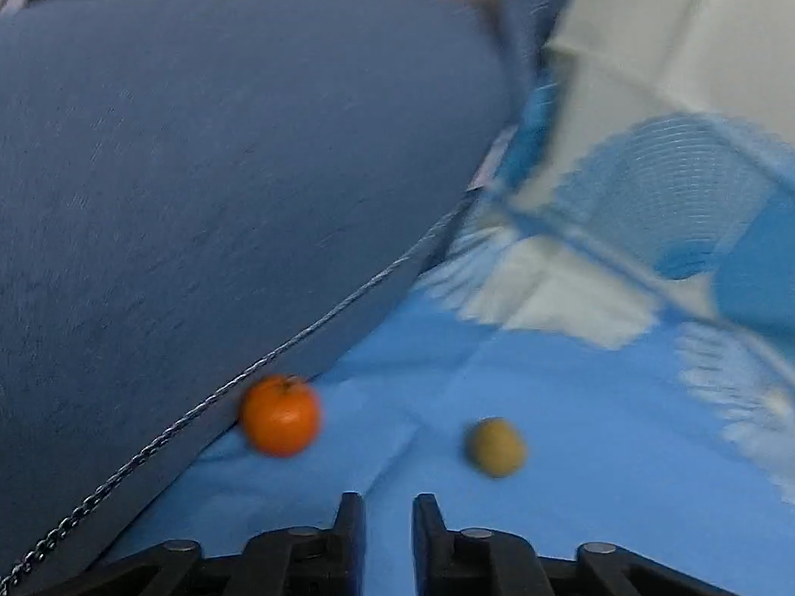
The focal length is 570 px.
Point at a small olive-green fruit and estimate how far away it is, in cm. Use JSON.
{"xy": [494, 446], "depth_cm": 27.2}
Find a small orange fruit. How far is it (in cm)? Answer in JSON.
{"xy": [282, 425], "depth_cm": 25.2}
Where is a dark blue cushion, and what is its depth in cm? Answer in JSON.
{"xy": [103, 205], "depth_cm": 13.7}
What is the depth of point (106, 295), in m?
0.142
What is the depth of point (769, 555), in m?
0.288
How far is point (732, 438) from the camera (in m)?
0.351
